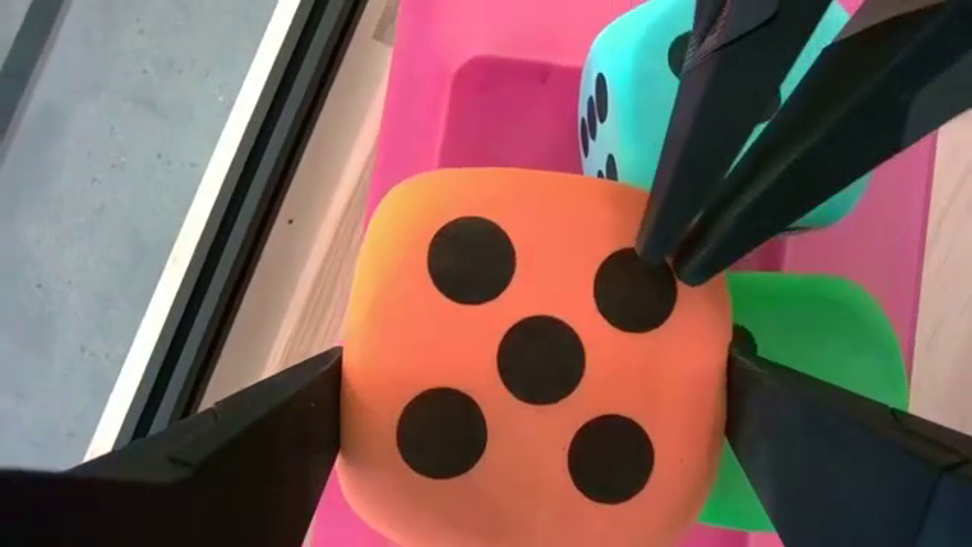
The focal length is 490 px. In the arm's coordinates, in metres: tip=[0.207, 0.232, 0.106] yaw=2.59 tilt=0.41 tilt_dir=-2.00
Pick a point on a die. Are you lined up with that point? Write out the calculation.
Die: pixel (538, 348)
Spot straight below the gripper: (535, 363)
Offset right in the image ≈ 0.000 m
Offset up in the image ≈ 0.004 m
Image right, in the arm's axes = (cos(yaw), sin(yaw)) = (cos(2.59), sin(2.59)) = (-0.852, 0.524)
Image up, in the arm's axes = (-sin(yaw), cos(yaw)) = (-0.524, -0.852)
Move = offset right × image right + offset up × image up = 0.000 × (-0.852, 0.524) + 0.004 × (-0.524, -0.852) = (-0.002, -0.003) m
Target = tip + move = (0.207, 0.232) + (-0.002, -0.003) = (0.205, 0.229) m
Length of the move = √((-0.002)² + (-0.003)²) = 0.004 m
Lined up (within 0.02 m)? 0.004 < 0.02, so yes
